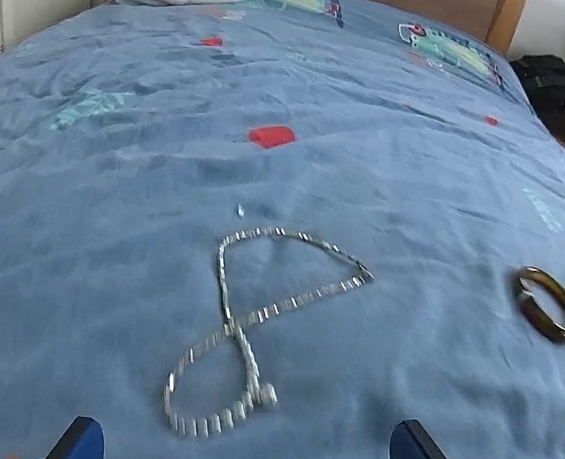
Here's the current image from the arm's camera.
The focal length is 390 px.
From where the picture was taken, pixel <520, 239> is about 34 centimeters away.
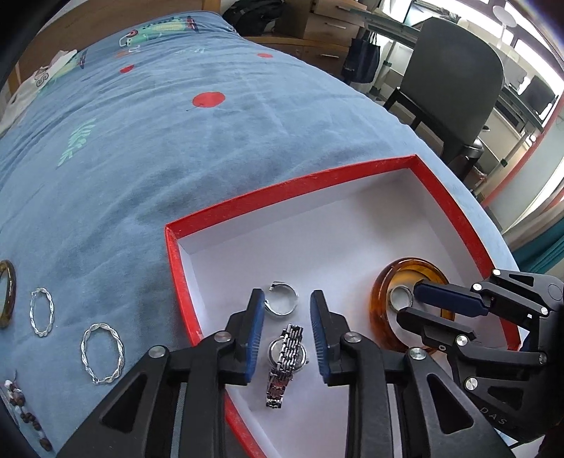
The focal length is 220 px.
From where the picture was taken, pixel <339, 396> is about 10 centimeters away.
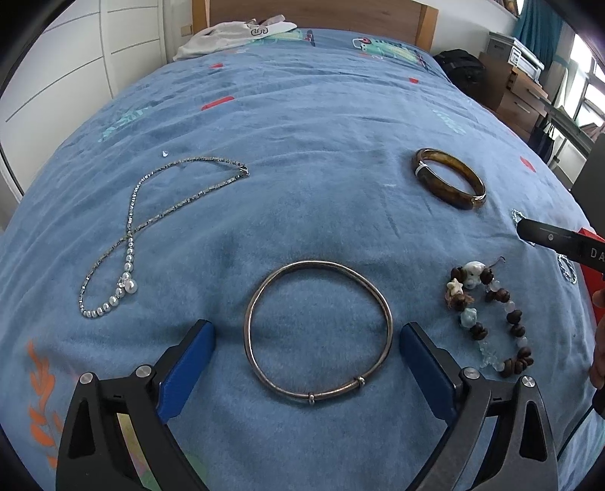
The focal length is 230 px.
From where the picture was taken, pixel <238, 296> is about 11 centimeters away.
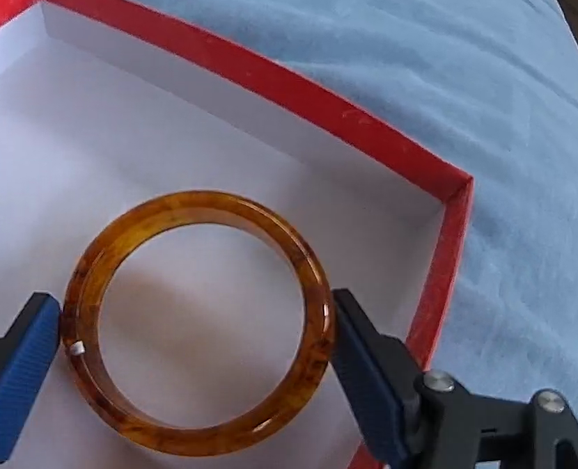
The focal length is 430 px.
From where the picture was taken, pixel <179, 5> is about 19 centimeters away.
